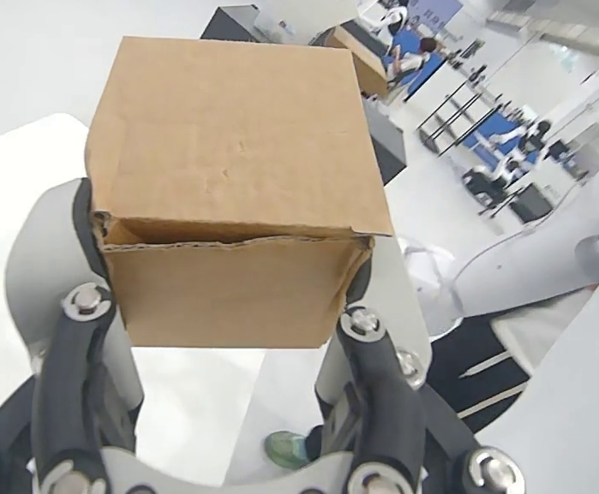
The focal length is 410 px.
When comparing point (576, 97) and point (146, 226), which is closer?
point (146, 226)

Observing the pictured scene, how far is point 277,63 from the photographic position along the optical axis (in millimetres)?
126

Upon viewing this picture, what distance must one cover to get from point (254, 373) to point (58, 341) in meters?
0.640

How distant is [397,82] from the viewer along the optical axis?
17.986ft

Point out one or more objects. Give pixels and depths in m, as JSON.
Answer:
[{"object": "carton", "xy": [232, 160], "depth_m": 0.103}]

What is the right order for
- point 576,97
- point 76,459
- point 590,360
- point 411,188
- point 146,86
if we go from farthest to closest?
point 576,97, point 411,188, point 590,360, point 146,86, point 76,459

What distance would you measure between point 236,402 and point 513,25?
361.14 inches

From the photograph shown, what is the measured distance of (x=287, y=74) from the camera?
0.124 meters

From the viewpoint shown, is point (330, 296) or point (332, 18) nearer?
point (330, 296)

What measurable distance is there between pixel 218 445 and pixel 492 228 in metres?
6.019

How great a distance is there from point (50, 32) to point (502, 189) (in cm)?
630.2

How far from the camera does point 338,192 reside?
0.105m

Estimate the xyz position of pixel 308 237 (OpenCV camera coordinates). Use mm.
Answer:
(2, -2, 102)

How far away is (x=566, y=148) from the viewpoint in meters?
6.688

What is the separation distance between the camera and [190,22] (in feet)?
12.157

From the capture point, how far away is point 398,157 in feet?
4.319

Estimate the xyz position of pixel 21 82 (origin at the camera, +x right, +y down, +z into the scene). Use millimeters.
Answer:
(-1303, -779, 1689)

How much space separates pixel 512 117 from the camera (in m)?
7.029
